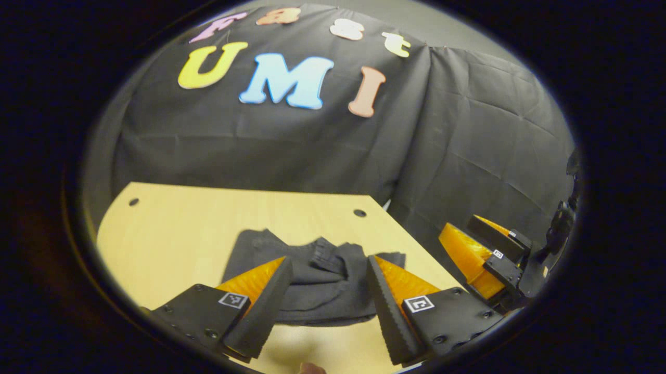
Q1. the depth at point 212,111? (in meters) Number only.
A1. 0.454

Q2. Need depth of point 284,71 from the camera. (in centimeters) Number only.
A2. 44.4

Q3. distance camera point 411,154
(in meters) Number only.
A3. 0.789

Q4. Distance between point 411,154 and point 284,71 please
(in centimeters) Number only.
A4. 74.5

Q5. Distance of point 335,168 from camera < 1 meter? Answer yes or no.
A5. Yes.

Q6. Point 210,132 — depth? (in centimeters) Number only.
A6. 49.1

